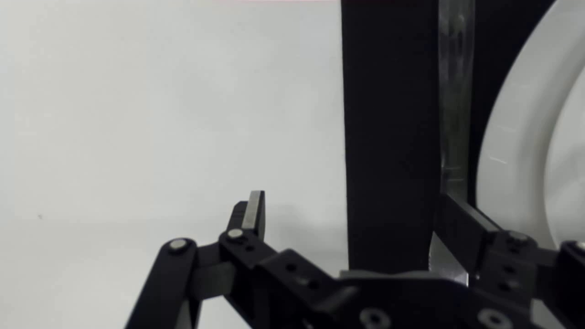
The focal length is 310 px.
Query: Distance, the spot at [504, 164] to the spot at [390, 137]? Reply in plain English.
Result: Best guess: 5.3 centimetres.
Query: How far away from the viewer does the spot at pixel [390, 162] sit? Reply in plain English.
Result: Its depth is about 17.4 centimetres.
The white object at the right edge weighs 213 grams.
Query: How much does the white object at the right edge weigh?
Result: It weighs 213 grams.
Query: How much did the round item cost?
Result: Can't tell from the photo
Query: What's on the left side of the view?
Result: A plain white surface
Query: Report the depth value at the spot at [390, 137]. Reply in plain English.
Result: Roughly 16.9 centimetres.
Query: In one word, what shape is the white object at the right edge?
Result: Round
